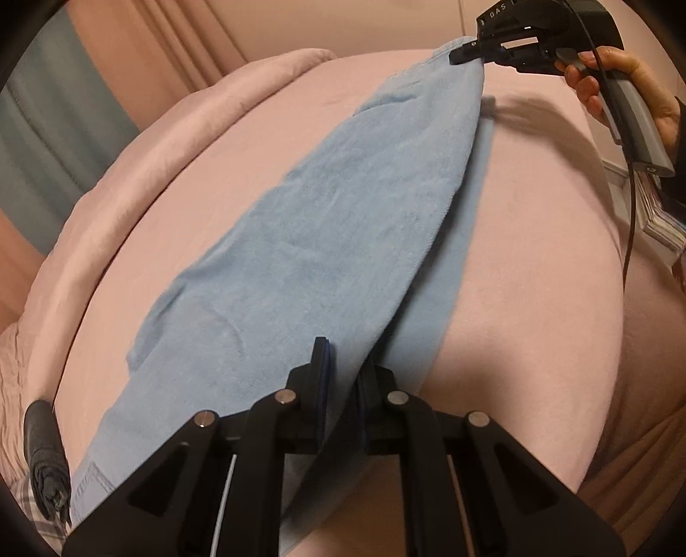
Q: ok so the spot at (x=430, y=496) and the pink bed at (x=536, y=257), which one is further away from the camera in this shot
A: pink bed at (x=536, y=257)
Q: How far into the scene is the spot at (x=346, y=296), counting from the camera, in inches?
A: 5.6
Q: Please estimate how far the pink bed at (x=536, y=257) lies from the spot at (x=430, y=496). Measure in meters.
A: 0.146
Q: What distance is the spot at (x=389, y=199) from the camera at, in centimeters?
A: 17.0
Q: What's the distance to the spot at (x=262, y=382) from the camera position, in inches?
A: 5.3
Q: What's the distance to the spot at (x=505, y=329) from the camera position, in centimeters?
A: 11.7
